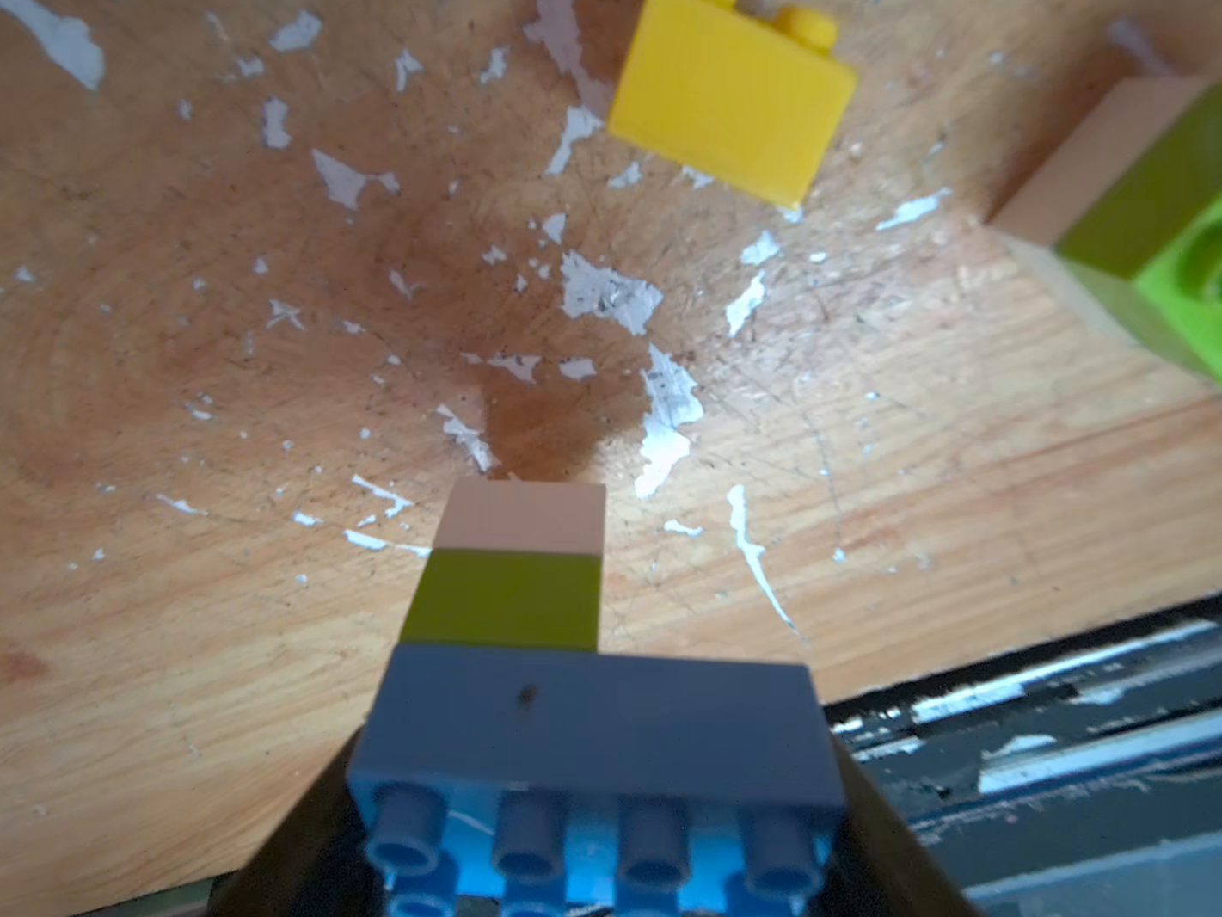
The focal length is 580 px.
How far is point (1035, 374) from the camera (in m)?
0.136
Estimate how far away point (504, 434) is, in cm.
14.3
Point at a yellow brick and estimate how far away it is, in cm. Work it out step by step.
Position in the image: (734, 91)
Edges: (635, 34), (838, 121)
Apparent size = √((838 − 635)² + (121 − 34)²) = 221 px
True size ≈ 3.2 cm
Depth = focal length × true size / apparent size = 580 × 3.2 / 221 = 8.4 cm
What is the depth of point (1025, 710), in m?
0.195
